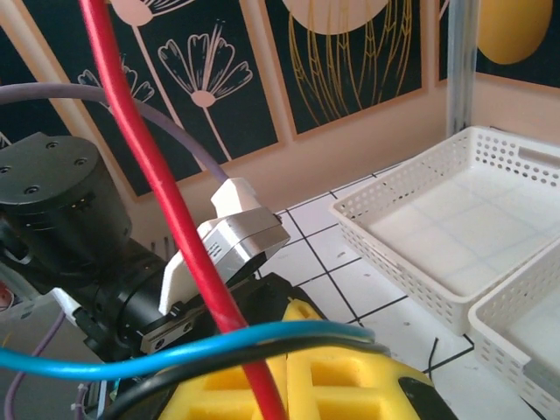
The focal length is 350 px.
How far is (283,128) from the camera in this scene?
71.1 cm

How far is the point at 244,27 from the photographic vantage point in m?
0.597

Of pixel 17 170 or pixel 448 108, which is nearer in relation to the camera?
pixel 17 170

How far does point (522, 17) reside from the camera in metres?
0.609

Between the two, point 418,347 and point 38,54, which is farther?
point 38,54

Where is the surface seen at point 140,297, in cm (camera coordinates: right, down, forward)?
(-8.6, 5.2, 21.2)

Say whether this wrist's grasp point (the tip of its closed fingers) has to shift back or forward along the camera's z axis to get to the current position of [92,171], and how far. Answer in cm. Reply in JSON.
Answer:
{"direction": "forward", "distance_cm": 9.2}

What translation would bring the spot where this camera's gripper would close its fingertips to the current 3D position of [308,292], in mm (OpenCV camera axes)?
(42, 86, 433)

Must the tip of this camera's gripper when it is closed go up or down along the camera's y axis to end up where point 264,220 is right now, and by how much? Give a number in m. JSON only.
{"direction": "up", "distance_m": 0.031}

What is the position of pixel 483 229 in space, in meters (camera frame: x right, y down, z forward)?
(0.316, 0.025, 0.532)

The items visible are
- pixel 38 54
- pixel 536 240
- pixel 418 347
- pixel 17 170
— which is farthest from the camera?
pixel 38 54

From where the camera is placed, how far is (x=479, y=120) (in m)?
0.793

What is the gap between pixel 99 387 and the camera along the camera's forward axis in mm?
484

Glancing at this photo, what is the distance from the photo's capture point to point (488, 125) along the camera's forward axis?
2.539 ft

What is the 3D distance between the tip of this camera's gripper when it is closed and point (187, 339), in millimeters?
131

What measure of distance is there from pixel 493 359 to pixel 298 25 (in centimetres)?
59.1

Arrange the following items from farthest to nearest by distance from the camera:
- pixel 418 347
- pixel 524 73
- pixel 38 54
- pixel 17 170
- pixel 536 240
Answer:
pixel 524 73, pixel 38 54, pixel 536 240, pixel 418 347, pixel 17 170

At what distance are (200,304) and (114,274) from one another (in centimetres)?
6.4

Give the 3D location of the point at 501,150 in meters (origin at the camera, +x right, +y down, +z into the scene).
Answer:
(0.388, -0.110, 0.599)

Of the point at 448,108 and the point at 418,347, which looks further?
the point at 448,108

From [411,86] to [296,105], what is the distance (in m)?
0.273

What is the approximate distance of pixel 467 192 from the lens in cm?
60.7

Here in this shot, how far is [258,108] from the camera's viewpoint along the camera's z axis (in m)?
0.675

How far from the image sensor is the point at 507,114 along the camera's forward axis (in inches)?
28.20

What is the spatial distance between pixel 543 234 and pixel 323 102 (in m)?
0.447

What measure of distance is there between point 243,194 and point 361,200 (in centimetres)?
42.6

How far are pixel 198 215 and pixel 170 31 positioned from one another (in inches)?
13.86
